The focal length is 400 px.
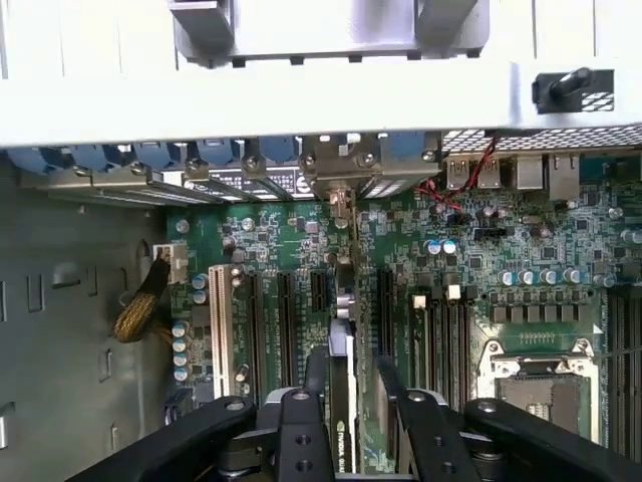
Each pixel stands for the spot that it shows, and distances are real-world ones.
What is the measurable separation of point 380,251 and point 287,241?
0.059 metres

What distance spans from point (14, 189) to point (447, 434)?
0.159 m

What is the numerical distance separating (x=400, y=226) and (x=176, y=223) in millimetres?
142

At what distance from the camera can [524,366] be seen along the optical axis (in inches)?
9.61

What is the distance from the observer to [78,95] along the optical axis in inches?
3.72

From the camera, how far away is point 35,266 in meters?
0.149

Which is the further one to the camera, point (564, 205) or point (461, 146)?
point (564, 205)

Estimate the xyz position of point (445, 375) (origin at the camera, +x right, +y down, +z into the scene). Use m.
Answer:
(0.079, 0.081, 0.246)

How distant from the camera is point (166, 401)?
0.820 ft

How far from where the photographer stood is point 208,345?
251 millimetres

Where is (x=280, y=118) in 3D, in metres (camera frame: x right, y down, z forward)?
(-0.010, -0.030, 0.095)

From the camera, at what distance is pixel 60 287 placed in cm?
16.3

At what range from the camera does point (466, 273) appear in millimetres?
246

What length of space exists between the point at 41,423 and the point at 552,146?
26.0 centimetres

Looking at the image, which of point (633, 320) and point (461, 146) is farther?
point (633, 320)

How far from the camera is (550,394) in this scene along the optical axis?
0.245 metres

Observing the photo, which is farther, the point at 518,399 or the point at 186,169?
the point at 518,399
